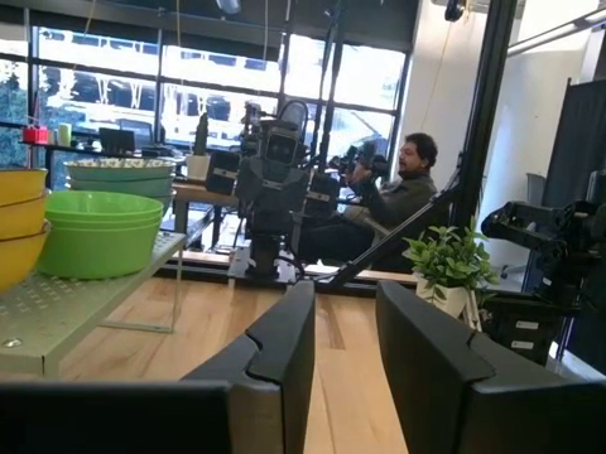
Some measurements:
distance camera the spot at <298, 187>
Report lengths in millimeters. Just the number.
595
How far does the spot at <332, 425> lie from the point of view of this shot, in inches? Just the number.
16.0
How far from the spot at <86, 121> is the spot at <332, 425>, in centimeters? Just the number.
432.0
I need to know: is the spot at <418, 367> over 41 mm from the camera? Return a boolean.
True
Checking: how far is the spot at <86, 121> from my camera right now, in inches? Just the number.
156.3
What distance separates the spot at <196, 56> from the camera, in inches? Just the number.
155.0
